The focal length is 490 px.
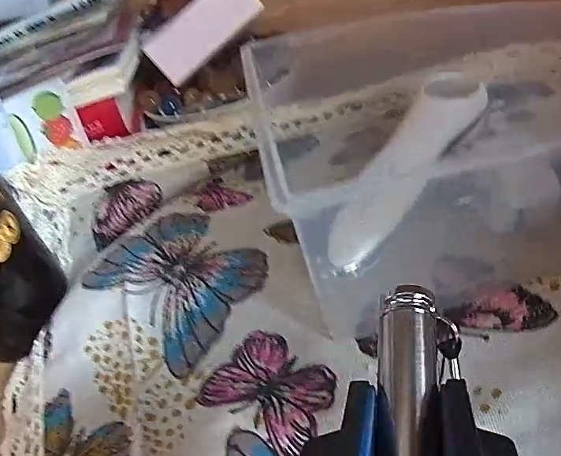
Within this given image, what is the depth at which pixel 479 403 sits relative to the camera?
0.15 metres

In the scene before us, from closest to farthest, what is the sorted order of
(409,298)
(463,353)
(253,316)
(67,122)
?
(409,298) < (463,353) < (253,316) < (67,122)

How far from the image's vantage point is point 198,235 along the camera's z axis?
24.4 cm

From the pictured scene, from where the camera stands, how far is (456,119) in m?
0.23

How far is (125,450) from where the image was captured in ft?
0.55

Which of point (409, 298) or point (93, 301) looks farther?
point (93, 301)

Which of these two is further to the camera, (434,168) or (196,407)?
(196,407)

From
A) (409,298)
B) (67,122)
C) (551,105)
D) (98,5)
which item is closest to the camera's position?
(409,298)

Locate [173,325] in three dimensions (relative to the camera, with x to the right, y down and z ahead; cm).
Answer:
(-4.8, 4.1, 20.6)

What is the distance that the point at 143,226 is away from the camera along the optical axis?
25.2cm

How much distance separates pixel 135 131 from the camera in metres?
0.27

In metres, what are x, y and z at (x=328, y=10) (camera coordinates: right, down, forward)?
(0.029, -0.170, 0.352)

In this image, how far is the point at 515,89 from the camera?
30.6 cm

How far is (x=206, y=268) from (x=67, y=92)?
0.408 ft

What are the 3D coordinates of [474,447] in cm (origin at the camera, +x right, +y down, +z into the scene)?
(3.5, 4.2, 7.9)

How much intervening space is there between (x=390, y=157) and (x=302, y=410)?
0.12 metres

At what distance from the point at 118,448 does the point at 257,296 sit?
87 millimetres

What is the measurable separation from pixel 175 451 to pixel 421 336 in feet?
0.34

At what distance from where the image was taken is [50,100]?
236 millimetres

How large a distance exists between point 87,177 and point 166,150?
0.161 ft

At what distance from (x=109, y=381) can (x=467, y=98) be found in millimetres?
223

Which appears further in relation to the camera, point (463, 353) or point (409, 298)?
point (463, 353)

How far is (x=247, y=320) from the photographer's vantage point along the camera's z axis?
19.8 cm
